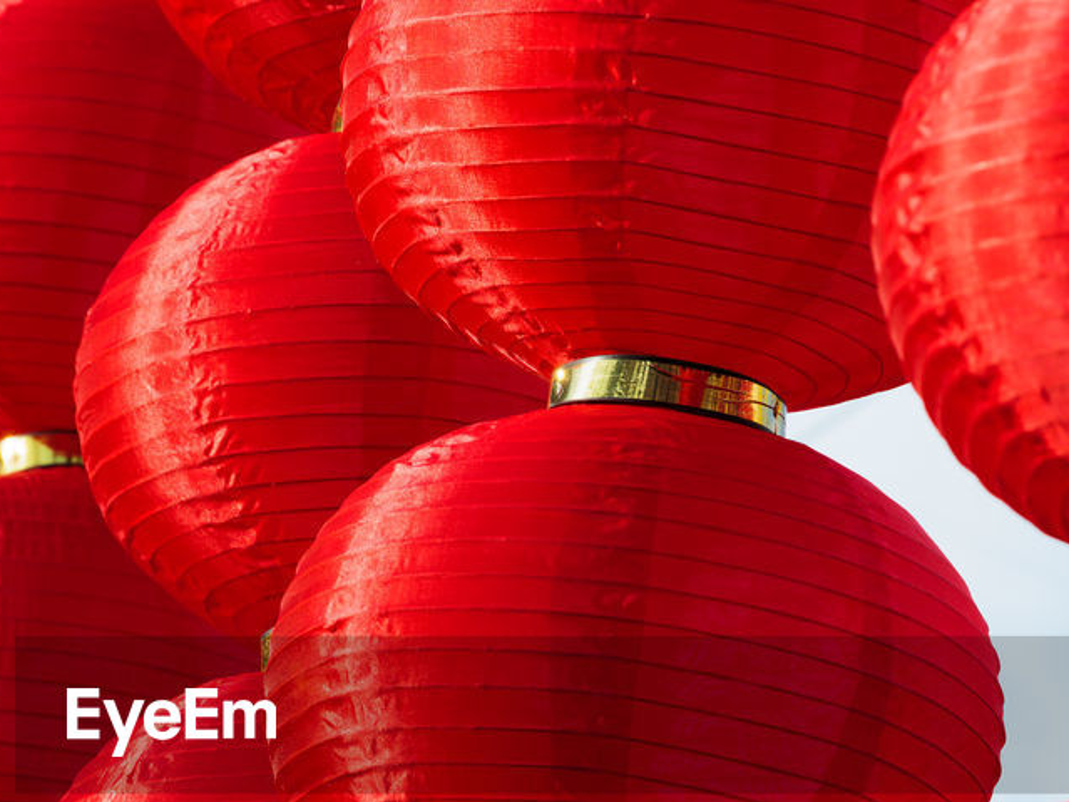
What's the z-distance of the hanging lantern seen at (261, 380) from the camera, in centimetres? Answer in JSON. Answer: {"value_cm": 268}
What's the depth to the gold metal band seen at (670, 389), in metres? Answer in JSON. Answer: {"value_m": 2.52}
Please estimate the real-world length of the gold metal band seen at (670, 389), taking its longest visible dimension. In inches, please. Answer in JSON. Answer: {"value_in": 5}
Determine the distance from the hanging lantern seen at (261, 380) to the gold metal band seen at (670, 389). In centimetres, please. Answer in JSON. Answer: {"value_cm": 26}
